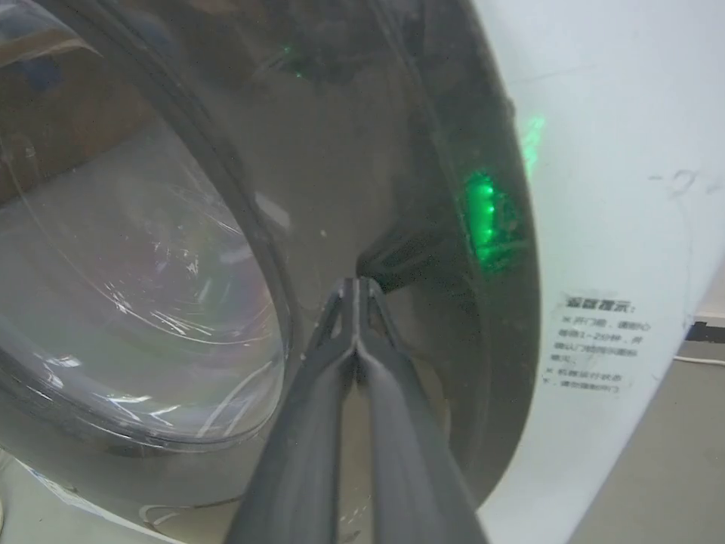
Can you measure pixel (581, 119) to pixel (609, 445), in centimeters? 14.8 centimeters
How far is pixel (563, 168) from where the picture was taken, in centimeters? 10.9 centimeters
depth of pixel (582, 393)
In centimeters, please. 15.5 centimeters
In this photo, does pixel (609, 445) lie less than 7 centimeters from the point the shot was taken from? No
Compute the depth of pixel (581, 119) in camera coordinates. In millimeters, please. 102 millimeters
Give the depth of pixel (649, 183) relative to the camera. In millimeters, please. 107 millimeters
